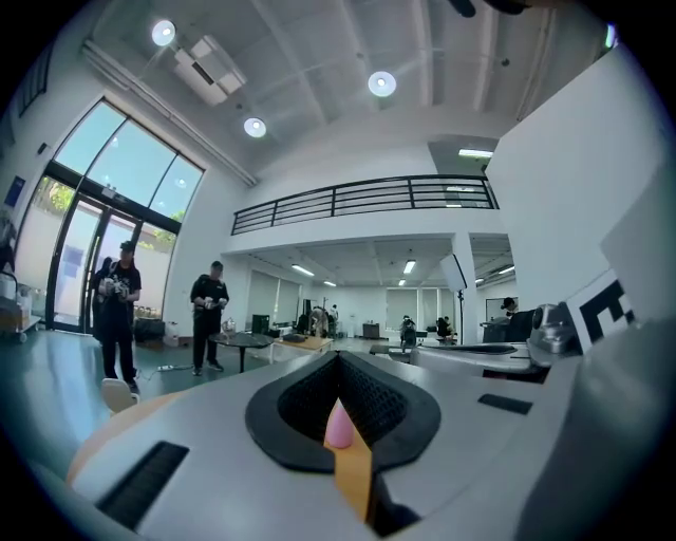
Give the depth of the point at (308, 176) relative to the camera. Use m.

It's about 1.758 metres away.

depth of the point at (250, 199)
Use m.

It's about 2.049 metres away.

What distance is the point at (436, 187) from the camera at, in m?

Approximately 1.259 metres.

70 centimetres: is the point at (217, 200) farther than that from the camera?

Yes

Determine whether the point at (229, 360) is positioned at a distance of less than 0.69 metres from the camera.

No

